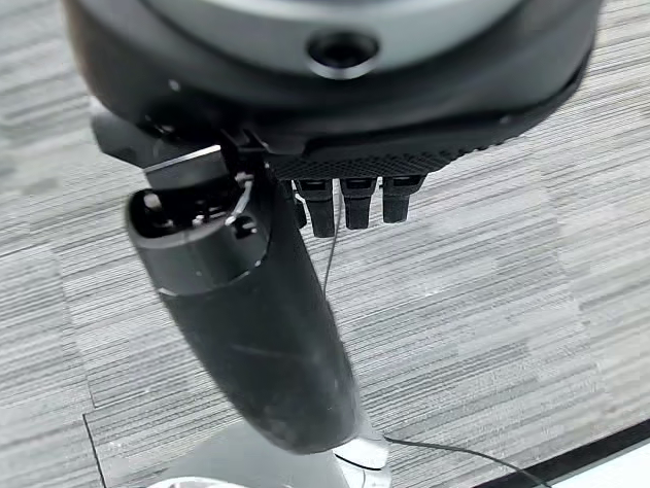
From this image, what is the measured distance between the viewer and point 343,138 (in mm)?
59

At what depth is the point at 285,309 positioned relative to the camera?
69 millimetres

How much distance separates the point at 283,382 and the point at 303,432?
29 millimetres

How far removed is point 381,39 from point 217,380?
3.05 inches

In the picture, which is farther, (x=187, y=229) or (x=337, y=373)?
(x=337, y=373)

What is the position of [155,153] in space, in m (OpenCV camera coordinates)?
(-0.031, -0.016, 0.057)

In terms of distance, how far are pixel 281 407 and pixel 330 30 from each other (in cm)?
8.2

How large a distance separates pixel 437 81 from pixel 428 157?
2.0cm

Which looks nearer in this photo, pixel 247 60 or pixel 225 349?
pixel 247 60

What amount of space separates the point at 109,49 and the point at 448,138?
55 millimetres

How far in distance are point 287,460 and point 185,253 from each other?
243 mm

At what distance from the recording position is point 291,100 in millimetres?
50

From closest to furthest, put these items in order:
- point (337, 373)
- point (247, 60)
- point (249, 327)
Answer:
1. point (247, 60)
2. point (249, 327)
3. point (337, 373)

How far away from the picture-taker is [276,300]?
0.219 ft

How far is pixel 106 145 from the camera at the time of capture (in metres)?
0.058

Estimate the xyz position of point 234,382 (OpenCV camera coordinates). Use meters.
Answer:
(-0.022, 0.033, 0.073)

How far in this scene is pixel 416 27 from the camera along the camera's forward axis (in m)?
0.044

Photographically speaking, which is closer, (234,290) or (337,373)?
(234,290)

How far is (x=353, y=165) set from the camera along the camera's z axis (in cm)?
7.2

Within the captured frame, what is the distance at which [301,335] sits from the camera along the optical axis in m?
0.074

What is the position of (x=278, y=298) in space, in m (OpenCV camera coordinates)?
(-0.010, 0.012, 0.067)

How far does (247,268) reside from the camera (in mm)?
60

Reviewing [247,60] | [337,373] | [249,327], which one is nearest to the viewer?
[247,60]
